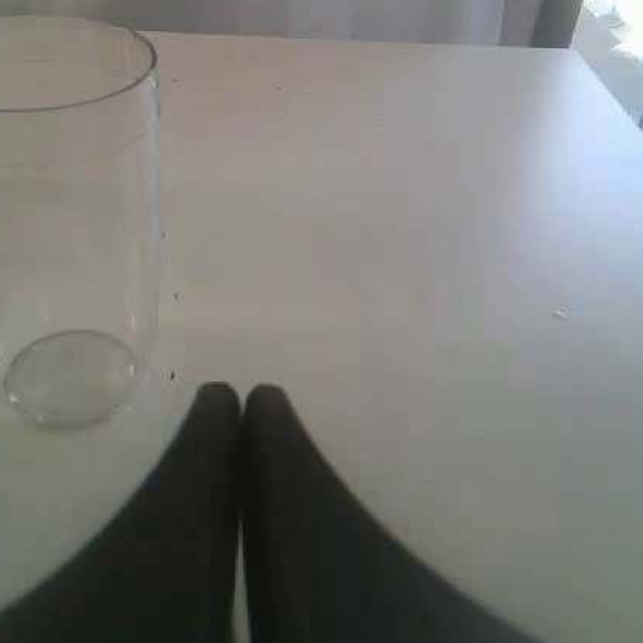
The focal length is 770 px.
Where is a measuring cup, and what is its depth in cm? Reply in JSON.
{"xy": [42, 214], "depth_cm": 26.2}
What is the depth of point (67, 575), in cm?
6.7
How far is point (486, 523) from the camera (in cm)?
30.3
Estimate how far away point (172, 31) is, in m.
0.77
